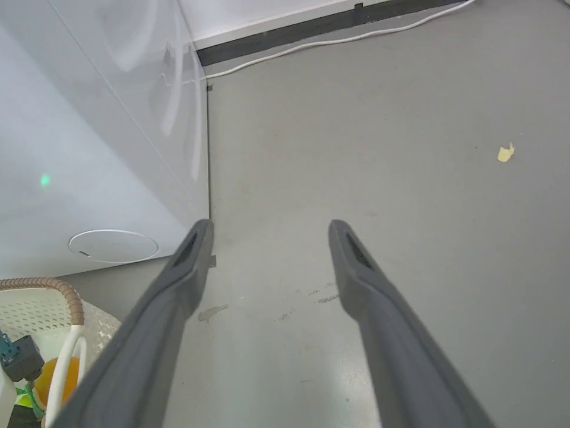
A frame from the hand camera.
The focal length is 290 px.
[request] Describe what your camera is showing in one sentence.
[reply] My two grey gripper fingers point out over a scuffed grey floor with a small yellow scrap on it, beside a glossy white appliance, a basket holding a few items, and a white cable running along the wall.
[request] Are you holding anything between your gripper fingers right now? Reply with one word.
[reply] No
[request] The small yellow scrap located at x=506, y=153 and the point located at x=113, y=245: which one is nearer to the camera?
[reply] the point located at x=113, y=245
